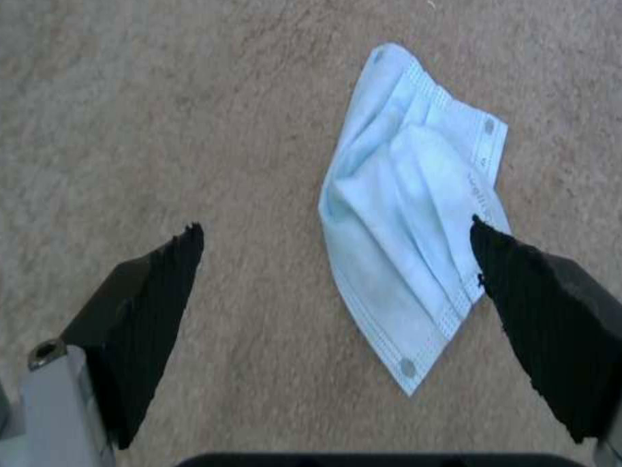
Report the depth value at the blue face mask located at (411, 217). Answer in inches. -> about 6.3 inches
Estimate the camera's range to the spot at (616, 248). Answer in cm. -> about 16.5 centimetres
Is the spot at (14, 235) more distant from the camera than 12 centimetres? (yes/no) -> yes
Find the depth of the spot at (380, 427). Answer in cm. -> about 15.3 centimetres
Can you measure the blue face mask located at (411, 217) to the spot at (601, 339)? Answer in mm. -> about 94 millimetres
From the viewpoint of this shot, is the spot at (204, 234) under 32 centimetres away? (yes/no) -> yes
